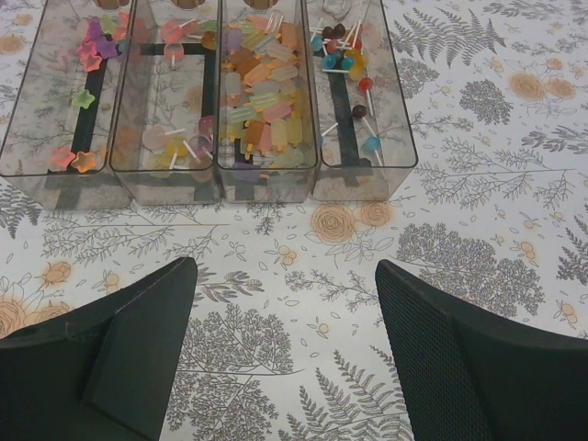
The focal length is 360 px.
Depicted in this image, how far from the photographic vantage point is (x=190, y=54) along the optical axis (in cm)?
38.6

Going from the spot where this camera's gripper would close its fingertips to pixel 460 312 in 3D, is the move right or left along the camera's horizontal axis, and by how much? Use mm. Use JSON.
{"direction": "right", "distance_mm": 44}

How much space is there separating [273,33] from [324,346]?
0.326 metres

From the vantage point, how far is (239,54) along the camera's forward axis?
0.380 meters

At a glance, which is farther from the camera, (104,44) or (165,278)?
(104,44)

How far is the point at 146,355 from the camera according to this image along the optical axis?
10.0 centimetres

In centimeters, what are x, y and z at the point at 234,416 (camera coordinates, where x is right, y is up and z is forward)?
(-3.7, -13.9, 25.7)

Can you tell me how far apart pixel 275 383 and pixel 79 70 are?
36.1cm

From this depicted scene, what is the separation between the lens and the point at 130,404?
9.0cm

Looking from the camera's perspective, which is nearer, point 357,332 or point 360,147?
point 357,332

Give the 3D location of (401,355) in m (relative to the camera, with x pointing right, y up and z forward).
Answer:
(0.037, -0.042, 0.116)

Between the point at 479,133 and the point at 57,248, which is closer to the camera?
the point at 57,248

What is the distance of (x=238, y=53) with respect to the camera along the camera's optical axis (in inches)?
14.97

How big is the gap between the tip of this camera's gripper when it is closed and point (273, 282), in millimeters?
151

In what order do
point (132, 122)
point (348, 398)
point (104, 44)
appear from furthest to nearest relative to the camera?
point (104, 44) > point (132, 122) > point (348, 398)

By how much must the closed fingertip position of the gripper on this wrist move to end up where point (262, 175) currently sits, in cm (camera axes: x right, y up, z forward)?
(-1.8, 5.6, 12.9)

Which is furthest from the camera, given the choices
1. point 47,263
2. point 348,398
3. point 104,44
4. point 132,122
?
point 104,44

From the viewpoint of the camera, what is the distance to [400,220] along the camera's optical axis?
32.7 cm

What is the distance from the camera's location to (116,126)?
10.98 inches

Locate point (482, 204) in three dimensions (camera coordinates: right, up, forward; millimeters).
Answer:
(186, 18, 339)

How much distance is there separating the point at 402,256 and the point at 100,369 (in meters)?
0.276

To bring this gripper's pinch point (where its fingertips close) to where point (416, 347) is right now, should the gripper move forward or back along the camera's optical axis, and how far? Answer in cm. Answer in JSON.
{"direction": "back", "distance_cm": 4.7}

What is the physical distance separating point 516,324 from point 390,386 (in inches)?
8.46

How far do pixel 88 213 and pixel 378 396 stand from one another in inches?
11.06

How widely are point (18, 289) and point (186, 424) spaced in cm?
17.0

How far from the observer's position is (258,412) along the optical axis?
260mm

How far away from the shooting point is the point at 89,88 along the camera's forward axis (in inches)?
14.17
